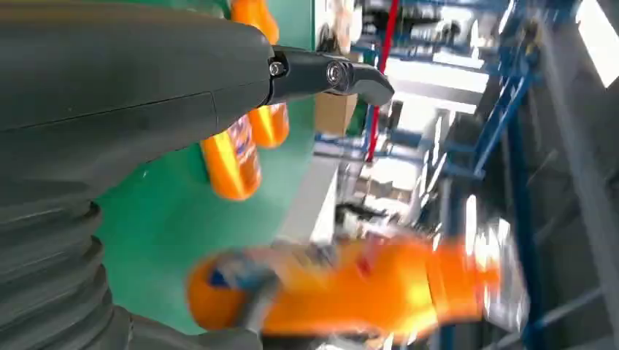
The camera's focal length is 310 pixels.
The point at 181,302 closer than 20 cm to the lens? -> No
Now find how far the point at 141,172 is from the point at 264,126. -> ~25.4 cm
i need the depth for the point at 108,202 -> ~32.4 cm
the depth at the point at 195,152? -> ~46.0 cm
